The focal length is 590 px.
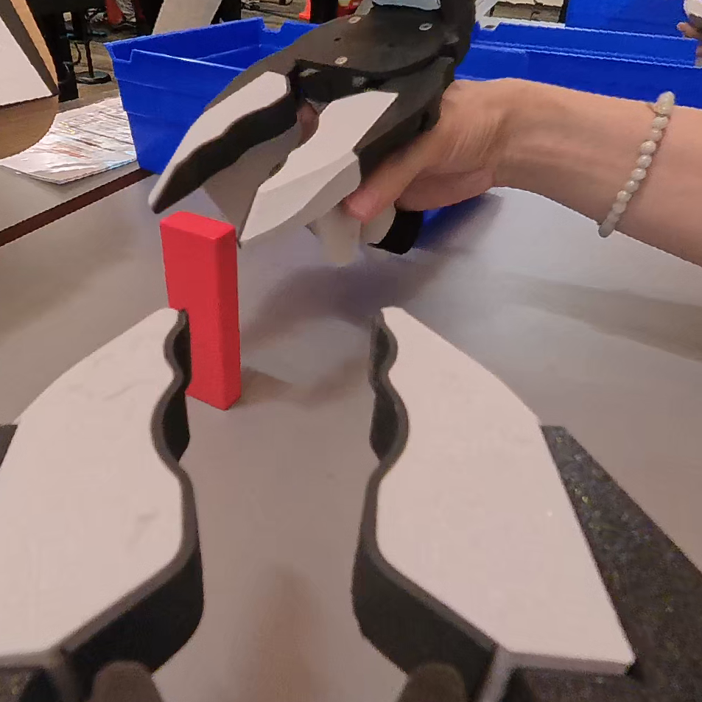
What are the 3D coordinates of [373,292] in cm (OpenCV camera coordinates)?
(1.1, -3.7, 38.4)

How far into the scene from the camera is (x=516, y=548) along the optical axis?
0.245 ft

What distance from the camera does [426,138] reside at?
283 millimetres

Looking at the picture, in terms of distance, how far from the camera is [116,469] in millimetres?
80

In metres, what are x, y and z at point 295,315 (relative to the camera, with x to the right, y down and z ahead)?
(-0.036, -0.021, 0.355)

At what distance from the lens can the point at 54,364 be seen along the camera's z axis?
0.29m

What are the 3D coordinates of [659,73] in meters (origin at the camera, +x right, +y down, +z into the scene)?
(0.308, -0.283, 0.657)

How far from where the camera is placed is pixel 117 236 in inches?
16.51

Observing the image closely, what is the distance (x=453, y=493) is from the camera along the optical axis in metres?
0.08

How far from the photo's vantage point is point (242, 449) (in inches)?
10.29

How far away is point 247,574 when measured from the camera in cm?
21.1

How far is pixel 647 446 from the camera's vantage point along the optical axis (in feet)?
0.95
